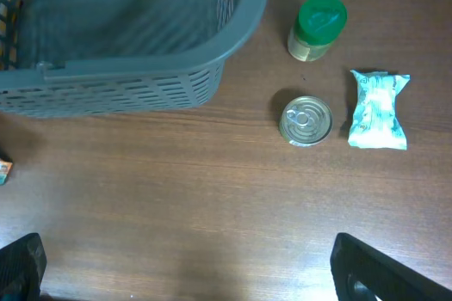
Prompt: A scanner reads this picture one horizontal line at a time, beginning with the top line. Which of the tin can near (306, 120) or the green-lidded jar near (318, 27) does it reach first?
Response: The green-lidded jar

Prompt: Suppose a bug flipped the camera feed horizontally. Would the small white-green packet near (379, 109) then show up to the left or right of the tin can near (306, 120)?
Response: Left

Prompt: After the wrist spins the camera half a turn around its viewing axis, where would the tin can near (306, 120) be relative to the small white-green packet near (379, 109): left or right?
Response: Right

